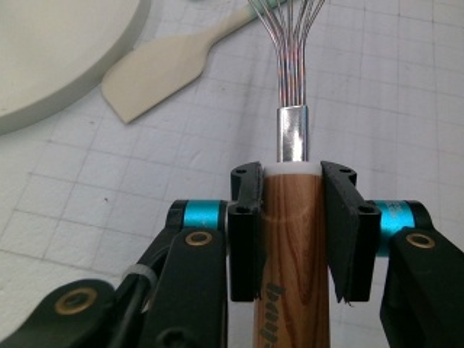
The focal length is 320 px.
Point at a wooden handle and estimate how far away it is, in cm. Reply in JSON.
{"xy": [292, 321], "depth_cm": 7.4}
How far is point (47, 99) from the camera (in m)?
0.168
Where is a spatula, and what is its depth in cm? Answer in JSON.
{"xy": [163, 65], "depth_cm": 18.6}
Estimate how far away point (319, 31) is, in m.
0.206
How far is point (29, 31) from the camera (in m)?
0.184
